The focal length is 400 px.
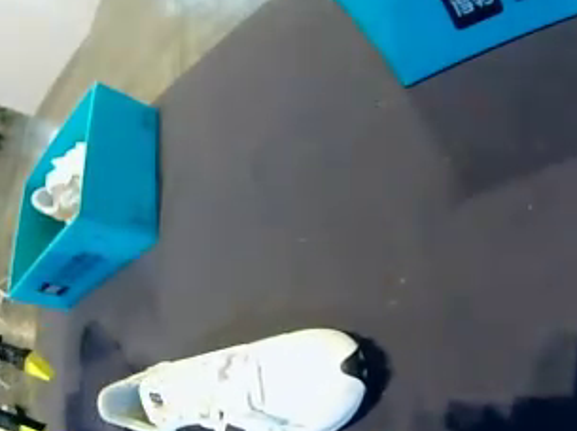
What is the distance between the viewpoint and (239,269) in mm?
462

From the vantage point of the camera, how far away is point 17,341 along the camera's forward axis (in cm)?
312.1

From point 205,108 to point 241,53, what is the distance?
11.0 cm

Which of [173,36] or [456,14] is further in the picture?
[173,36]

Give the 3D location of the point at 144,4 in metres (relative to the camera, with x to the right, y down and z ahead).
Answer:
(-1.397, -2.352, 3.670)

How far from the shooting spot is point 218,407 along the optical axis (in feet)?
0.98

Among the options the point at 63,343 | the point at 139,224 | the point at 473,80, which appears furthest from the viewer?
the point at 63,343

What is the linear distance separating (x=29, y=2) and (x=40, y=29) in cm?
47.6

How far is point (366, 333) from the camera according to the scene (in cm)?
34.1

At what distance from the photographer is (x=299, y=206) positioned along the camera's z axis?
1.433 feet

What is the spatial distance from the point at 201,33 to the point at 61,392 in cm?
249.8

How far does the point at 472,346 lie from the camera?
11.07 inches

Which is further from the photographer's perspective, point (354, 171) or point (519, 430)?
point (354, 171)

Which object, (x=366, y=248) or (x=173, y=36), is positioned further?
(x=173, y=36)

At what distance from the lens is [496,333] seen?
27.3 cm

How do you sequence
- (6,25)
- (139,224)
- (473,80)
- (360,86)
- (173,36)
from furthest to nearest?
(6,25) → (173,36) → (139,224) → (360,86) → (473,80)

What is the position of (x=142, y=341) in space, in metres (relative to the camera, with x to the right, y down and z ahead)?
(-0.215, 0.183, 0.539)

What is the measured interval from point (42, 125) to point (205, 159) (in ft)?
17.89

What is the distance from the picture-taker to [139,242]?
58.2cm

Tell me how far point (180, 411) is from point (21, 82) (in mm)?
6494

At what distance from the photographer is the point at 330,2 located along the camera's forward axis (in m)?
0.52

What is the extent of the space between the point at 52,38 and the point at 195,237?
5.91m

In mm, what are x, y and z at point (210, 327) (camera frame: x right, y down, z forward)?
(-93, 135, 460)
